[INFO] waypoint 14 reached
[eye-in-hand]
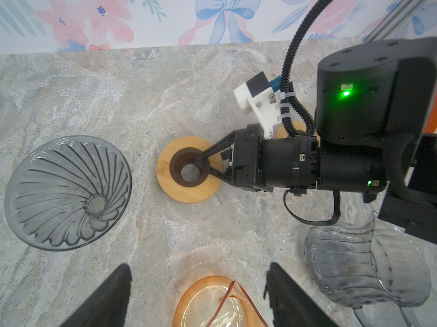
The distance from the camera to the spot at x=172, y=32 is 38.0 cm.
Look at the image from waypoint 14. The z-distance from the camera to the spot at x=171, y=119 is 32.4 cm.
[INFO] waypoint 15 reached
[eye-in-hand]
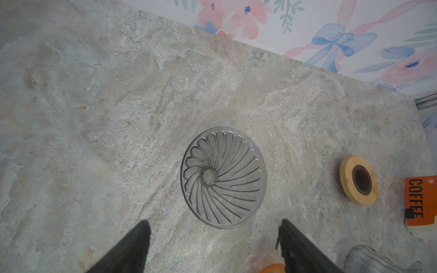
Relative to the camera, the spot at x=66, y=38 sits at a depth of 24.0 cm.
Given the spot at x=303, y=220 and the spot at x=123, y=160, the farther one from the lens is the spot at x=303, y=220.
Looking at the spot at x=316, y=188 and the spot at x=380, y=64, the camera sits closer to the spot at x=316, y=188.
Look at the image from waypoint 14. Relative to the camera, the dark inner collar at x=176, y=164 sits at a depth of 26.9 cm.
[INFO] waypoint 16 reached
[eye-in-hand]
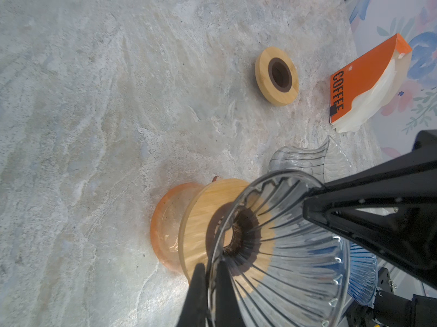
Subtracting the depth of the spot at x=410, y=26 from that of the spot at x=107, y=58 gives -31.7 cm.
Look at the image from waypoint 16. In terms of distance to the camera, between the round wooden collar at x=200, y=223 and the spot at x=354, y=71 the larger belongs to the spot at x=354, y=71.
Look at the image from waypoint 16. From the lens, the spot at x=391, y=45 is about 37.6 cm away.
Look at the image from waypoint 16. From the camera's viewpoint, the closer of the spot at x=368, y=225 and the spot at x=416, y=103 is the spot at x=368, y=225.
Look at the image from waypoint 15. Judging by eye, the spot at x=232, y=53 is 33.7 cm from the camera.
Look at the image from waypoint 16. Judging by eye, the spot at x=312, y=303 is 14.0 cm from the camera.
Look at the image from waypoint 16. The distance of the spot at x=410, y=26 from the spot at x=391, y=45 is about 28.2 cm.
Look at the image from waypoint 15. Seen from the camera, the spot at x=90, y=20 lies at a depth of 25.8 cm.
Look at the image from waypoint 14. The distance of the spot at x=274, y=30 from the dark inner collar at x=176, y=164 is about 41.9 cm.
